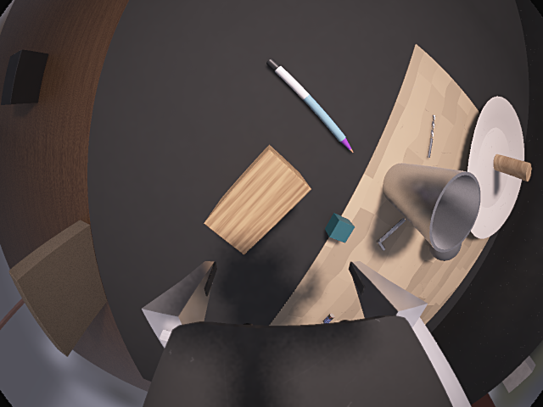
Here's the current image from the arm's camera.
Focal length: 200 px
(1) Distance from the cup at column 424, row 197 to the cylinder at column 498, row 167? Measure in m.
Solution: 0.282 m
(2) Distance from the pen at column 309, row 101 to the battery at column 327, row 319? Measure in m.
Solution: 0.317 m
(3) Distance from the hex key at column 389, row 233 to pixel column 161, row 269? Measure in m.
Solution: 0.330 m
(4) Distance from pixel column 427, row 181 to the block at column 257, row 200? Measure in m.
Solution: 0.148 m
(5) Distance from the cube at column 339, row 228 to pixel column 226, row 153? Measure in m.
Solution: 0.150 m
(6) Distance from pixel column 369, row 192 to pixel column 151, row 349? Measure in m.
Solution: 0.586 m
(7) Please tell me the depth of the block at column 257, row 200 as seen from the camera. Measure in m.
Solution: 0.158 m
(8) Can you estimate how far pixel column 364, row 122 is from pixel column 331, row 295? Measure in m.
Solution: 0.246 m
